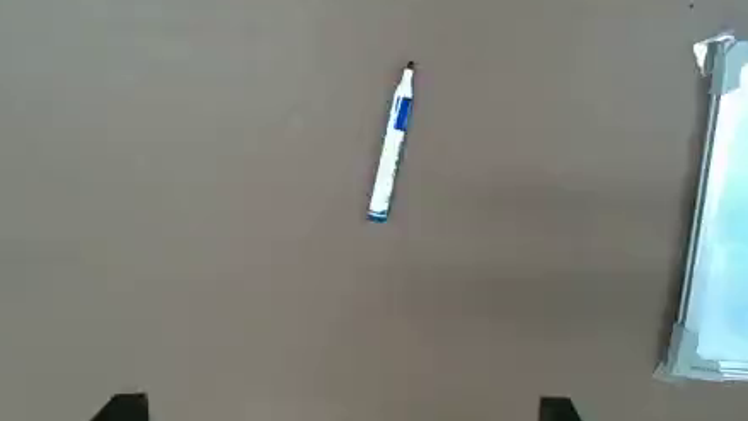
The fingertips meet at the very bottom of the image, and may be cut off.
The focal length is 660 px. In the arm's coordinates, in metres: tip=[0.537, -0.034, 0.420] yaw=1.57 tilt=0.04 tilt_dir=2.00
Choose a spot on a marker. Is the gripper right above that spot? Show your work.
Marker: at (392, 144)
Where the gripper would land: (365, 197)
Offset right in the picture: about 0.023 m
Offset up in the picture: about 0.046 m
Picture right, in the arm's axes = (cos(yaw), sin(yaw)) = (cos(1.57), sin(1.57)) = (0.001, 1.000)
Picture up, in the arm's axes = (-sin(yaw), cos(yaw)) = (-1.000, 0.001)
Move = offset right * picture right + offset up * picture up = 0.023 * (0.001, 1.000) + 0.046 * (-1.000, 0.001) = (-0.046, 0.023) m
Goal = tip + move = (0.537, -0.034) + (-0.046, 0.023) = (0.491, -0.011) m
Distance to move = sqrt((-0.046)^2 + 0.023^2) = 0.051 m
Lined up (within 0.02 m)? 0.051 >= 0.02, so no
